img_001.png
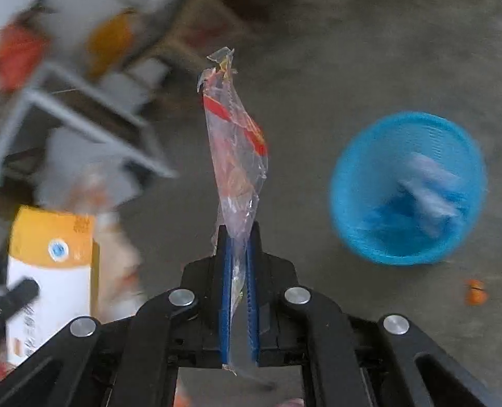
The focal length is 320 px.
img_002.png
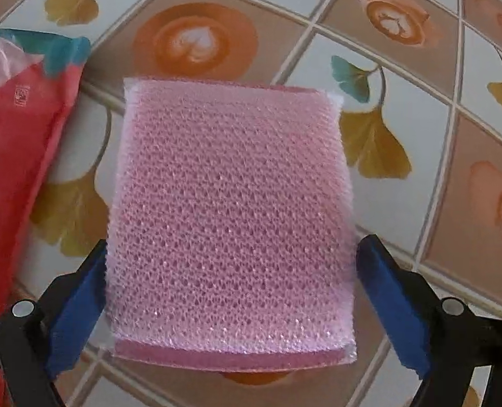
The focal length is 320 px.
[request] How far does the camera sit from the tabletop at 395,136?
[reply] 16.5 centimetres
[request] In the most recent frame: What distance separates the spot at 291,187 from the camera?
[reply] 11.9 centimetres
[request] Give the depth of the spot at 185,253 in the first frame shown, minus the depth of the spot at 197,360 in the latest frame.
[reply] 100.5 centimetres
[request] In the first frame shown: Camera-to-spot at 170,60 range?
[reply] 151.9 centimetres
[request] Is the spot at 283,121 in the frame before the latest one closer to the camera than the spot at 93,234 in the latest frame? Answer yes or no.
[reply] no
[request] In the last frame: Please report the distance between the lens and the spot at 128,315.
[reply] 10.5 centimetres
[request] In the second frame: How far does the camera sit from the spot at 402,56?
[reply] 18.2 centimetres
